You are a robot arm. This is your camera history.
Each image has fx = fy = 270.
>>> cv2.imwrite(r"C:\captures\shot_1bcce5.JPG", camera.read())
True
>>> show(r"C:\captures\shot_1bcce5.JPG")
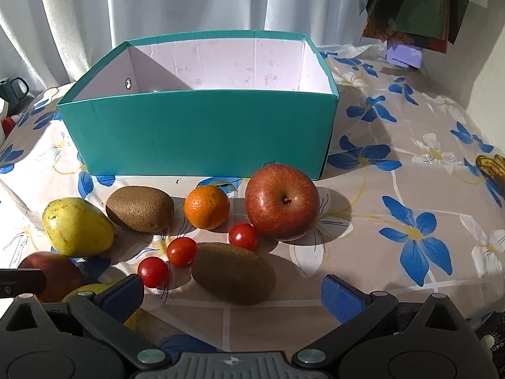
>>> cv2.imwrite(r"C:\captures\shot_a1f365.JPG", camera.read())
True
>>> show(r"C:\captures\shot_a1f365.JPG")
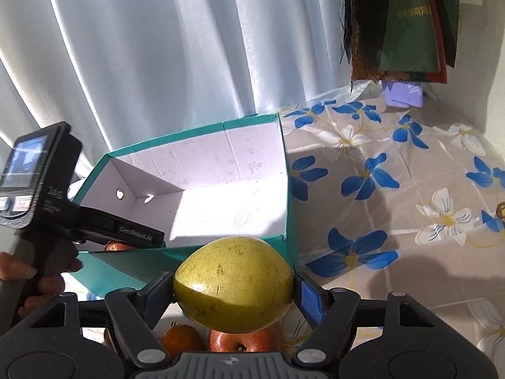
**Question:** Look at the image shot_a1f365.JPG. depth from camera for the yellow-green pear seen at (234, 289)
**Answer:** about 11.3 cm

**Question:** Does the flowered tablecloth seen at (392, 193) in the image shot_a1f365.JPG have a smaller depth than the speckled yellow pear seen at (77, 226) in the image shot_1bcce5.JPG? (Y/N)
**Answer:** N

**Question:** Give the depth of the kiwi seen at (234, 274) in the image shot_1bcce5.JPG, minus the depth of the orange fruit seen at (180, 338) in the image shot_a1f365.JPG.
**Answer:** -3.8 cm

